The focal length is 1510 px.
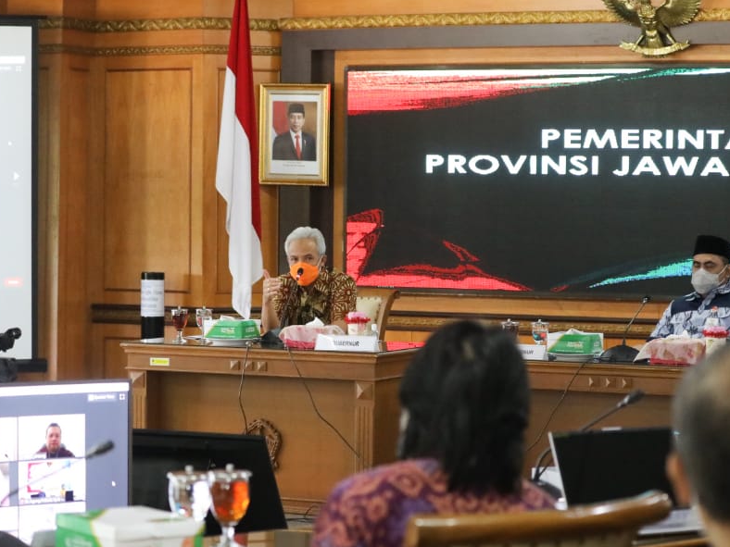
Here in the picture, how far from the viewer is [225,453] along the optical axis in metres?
3.34

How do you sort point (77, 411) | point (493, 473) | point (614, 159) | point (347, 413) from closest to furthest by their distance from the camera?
point (493, 473), point (77, 411), point (347, 413), point (614, 159)

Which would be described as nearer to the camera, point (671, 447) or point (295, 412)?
point (671, 447)

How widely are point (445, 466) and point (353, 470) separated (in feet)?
14.4

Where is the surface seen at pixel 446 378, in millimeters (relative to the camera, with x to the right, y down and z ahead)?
(120, 155, 2250)

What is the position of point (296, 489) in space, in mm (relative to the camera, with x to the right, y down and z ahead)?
(-300, 953, 6655)

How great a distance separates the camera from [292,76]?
8631mm

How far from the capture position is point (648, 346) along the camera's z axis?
250 inches

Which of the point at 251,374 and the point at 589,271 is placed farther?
the point at 589,271

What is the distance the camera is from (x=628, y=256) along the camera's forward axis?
8.07 meters

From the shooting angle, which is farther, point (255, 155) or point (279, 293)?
point (255, 155)

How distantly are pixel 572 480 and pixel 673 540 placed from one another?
228 mm

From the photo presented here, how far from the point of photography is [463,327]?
89.9 inches

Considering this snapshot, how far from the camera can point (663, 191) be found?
8.04 m

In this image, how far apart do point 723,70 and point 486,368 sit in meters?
6.07

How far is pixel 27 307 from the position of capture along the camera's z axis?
7.72 metres

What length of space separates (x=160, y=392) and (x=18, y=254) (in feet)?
4.47

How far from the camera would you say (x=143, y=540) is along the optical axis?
2625 mm

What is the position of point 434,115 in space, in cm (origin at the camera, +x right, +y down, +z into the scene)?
(38, -87, 839)

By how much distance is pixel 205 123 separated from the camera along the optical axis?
28.4ft

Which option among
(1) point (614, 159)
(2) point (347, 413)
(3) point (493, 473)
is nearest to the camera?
(3) point (493, 473)

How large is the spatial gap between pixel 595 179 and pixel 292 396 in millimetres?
2412

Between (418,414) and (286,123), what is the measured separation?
6.37m
